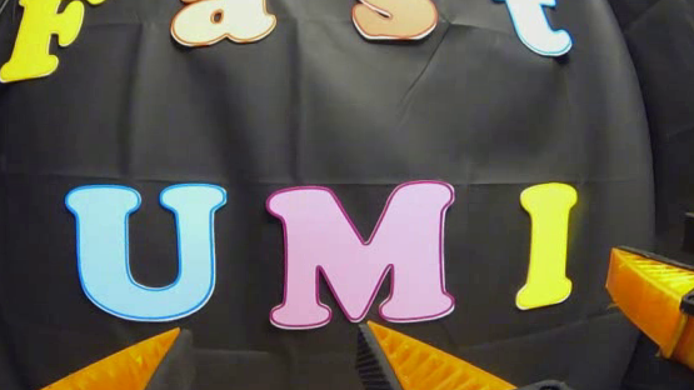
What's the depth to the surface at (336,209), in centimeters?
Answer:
It's roughly 70.6 centimeters from the lens.
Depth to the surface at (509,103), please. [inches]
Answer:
Looks like 30.4 inches.
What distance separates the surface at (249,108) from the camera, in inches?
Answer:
27.1 inches or so.
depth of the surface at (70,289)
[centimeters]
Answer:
That's 62.2 centimeters.
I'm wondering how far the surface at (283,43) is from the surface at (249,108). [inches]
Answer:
Around 6.6 inches.
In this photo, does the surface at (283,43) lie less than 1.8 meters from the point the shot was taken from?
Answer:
yes
